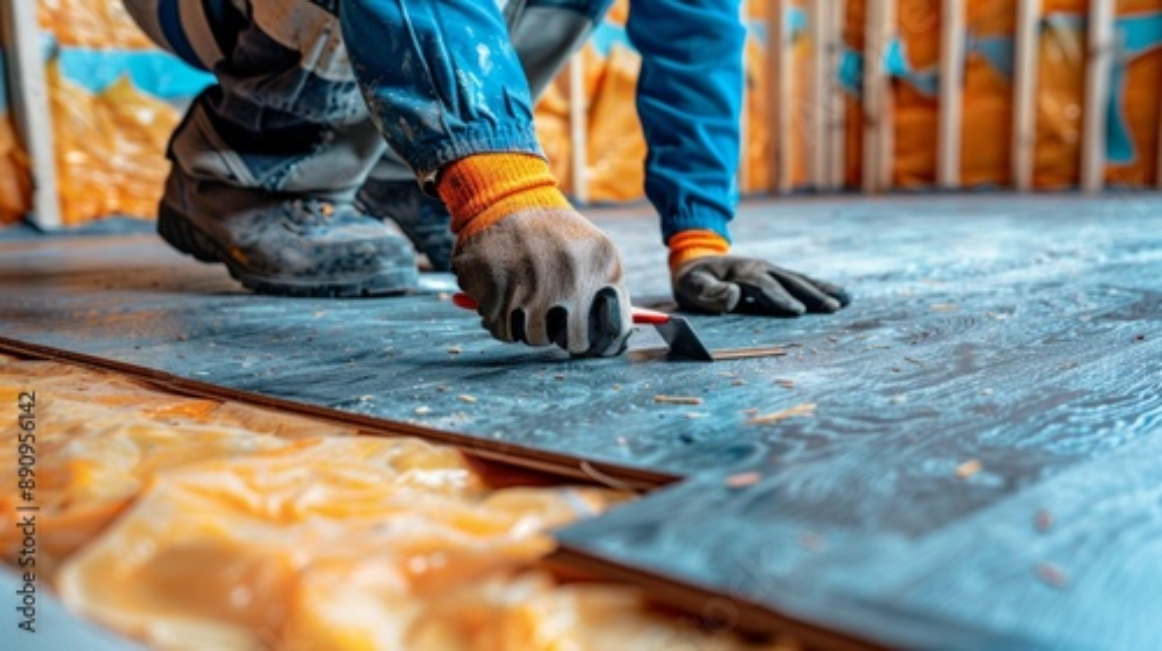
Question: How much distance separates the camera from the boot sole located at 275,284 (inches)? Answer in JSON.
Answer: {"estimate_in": 60}

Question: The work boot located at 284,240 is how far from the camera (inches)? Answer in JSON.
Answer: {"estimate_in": 60}

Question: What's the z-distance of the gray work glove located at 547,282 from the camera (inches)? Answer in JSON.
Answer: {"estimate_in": 43}

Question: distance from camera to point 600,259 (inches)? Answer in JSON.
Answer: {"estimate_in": 44}

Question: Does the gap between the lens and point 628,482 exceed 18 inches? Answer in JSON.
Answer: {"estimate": true}

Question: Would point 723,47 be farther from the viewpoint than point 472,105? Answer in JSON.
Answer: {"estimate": true}

